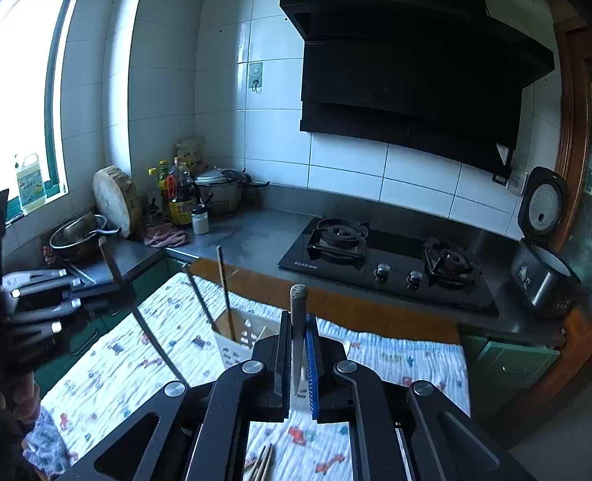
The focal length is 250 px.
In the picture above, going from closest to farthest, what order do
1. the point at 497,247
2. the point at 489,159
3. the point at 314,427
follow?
the point at 314,427
the point at 489,159
the point at 497,247

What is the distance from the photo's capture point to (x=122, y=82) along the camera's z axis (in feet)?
2.278

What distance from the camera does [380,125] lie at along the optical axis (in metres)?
0.854

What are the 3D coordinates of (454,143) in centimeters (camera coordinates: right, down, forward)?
(61.5, -38.9, 77.1)

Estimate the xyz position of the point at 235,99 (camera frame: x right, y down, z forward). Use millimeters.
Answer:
(-293, -692, 1048)

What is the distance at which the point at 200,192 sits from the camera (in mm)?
1026

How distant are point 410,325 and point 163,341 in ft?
1.890

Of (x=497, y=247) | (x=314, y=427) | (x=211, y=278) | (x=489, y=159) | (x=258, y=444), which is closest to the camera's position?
(x=258, y=444)

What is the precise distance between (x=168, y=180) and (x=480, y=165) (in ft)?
4.171

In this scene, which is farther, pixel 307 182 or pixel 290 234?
pixel 307 182

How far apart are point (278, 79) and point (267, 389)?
1.170 metres

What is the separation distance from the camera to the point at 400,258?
2.779ft

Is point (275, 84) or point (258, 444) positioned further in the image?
point (275, 84)

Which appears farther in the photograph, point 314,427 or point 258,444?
point 314,427

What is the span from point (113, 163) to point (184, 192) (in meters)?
0.440

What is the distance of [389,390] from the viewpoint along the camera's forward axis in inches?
2.65

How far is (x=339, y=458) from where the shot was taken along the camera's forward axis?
263mm

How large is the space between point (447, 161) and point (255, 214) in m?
0.883

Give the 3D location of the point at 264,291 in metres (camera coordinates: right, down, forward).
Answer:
(-0.082, 0.131, 0.635)

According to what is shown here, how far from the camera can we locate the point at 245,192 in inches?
47.66

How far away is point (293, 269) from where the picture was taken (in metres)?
0.750

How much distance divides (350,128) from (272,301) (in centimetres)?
72.0

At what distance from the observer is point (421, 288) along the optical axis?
2.285 feet
